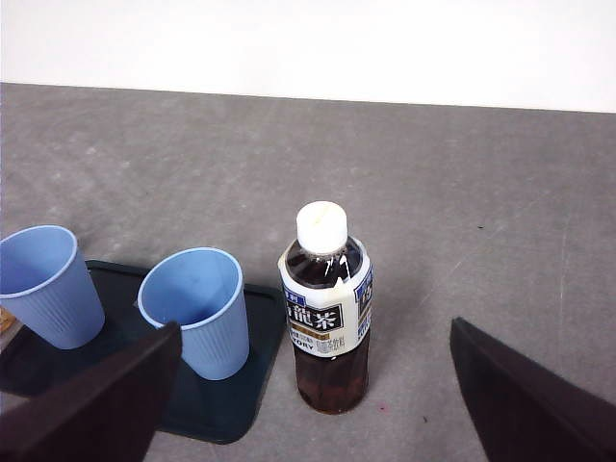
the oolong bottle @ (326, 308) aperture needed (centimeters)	5.8
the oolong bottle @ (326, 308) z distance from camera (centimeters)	27.0
